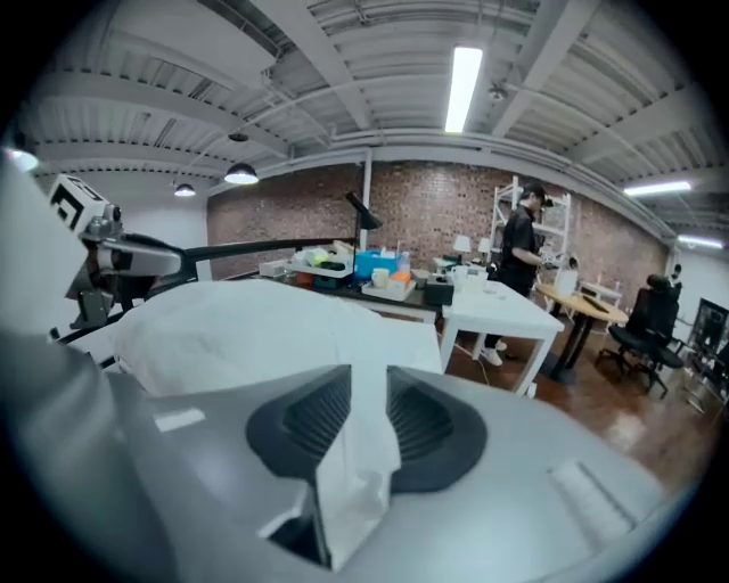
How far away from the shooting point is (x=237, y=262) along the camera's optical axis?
4.214 m

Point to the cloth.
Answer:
(361,456)

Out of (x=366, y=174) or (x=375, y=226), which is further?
(x=366, y=174)

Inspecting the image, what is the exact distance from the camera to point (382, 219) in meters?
2.828

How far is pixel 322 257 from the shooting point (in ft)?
3.142

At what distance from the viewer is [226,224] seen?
13.408 feet

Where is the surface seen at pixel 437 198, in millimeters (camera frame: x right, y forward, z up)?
(1148, 2484, 1372)

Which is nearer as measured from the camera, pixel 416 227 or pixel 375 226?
pixel 375 226

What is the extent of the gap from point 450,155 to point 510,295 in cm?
254.5

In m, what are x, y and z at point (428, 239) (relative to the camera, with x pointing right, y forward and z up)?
(1.020, 2.678, 0.725)

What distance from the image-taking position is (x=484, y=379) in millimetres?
1176

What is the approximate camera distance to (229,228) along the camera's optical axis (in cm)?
406.2

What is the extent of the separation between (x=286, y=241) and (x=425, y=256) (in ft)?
7.058

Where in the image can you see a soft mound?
(228,326)

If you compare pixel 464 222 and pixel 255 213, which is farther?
pixel 255 213

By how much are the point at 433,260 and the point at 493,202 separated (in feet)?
4.618

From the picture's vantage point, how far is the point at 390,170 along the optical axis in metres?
2.590

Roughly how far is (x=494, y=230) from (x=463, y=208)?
61.0 cm

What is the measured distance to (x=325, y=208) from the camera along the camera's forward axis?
10.176 feet
